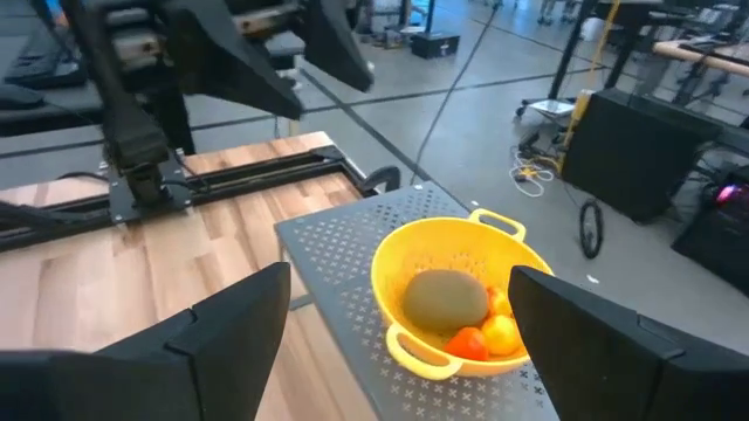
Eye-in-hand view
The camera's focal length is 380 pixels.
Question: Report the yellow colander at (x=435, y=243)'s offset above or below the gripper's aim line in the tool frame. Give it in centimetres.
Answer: down: 10.1cm

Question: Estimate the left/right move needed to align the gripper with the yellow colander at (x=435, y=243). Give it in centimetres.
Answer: right: 5.1cm

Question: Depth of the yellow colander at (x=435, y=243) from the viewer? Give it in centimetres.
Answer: 37.0cm

